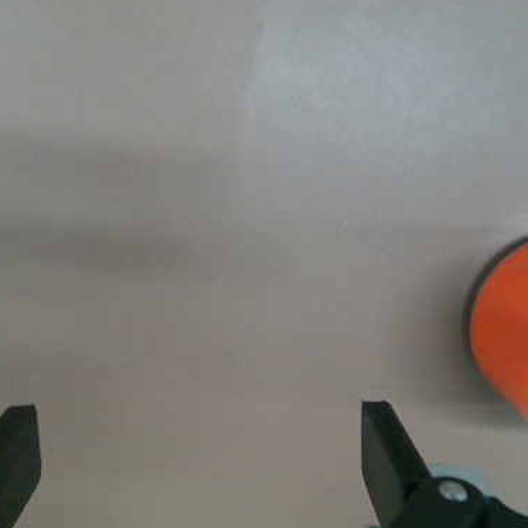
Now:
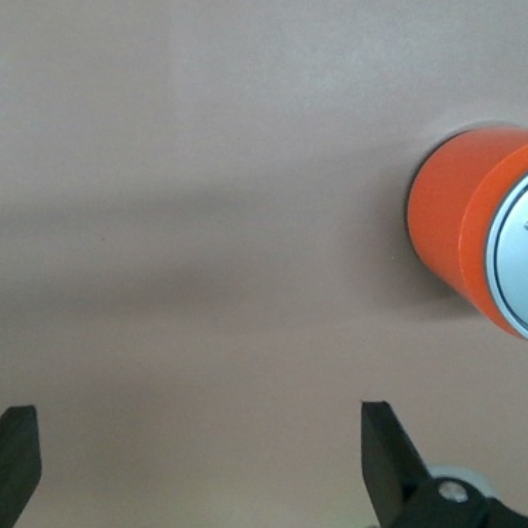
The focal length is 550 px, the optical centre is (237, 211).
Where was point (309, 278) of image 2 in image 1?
[345, 354]
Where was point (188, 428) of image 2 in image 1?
[169, 492]
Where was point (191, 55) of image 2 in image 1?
[275, 77]
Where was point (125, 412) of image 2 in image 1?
[99, 462]
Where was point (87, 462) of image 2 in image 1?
[40, 509]
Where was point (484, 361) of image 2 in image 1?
[510, 478]
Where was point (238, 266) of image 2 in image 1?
[269, 326]
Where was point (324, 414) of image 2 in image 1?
[325, 503]
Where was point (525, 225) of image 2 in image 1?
out of view
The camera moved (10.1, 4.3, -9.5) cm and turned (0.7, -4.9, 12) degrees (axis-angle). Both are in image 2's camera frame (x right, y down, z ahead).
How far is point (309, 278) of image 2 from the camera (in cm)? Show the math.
Same point in image 1: (345, 354)
Lens distortion: small
Without the rotation = (345, 354) rotated by (-0.7, 4.9, -12) degrees = (424, 333)
Disparity in x = 424 - 309 = 115 px
Pixels from centre = 424 - 237 = 187 px
Depth = (focal length × move right - pixels from centre × move ahead) / disparity = (550 × 10.1 - 187 × (-9.5)) / 115 = (5555 - (-1776.5)) / 115 = 7331.5 / 115 = 63.8 cm
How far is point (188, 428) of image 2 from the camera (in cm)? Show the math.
Same point in image 1: (169, 492)
Lens distortion: small
Without the rotation = (169, 492) rotated by (-0.7, 4.9, -12) degrees = (276, 503)
Disparity in x = 276 - 188 = 88 px
Pixels from centre = 276 - 237 = 39 px
Depth = (focal length × move right - pixels from centre × move ahead) / disparity = (550 × 10.1 - 39 × (-9.5)) / 88 = (5555 - (-370.5)) / 88 = 5925.5 / 88 = 67.3 cm
